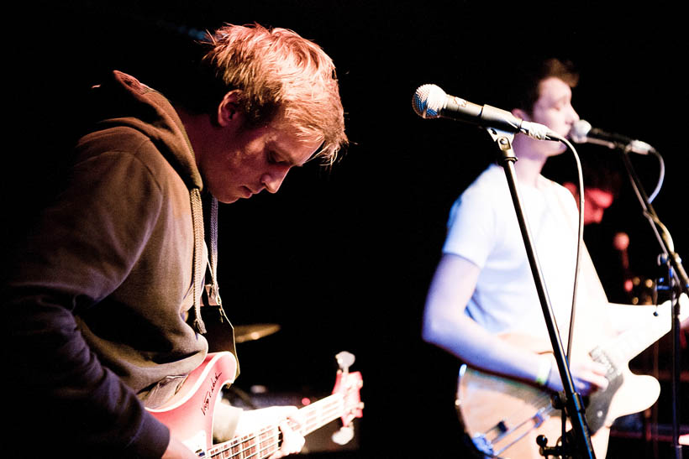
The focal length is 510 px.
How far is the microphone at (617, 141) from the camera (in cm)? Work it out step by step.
Opposite edges: (570, 133), (654, 148)
Actual size across the line of sight ≈ 38.6 cm
Size in the image = √((654 − 570)² + (148 − 133)²) = 85 px
Distance from the camera = focal length × actual size / size in the image = 510 × 38.6 / 85 = 231.6 cm
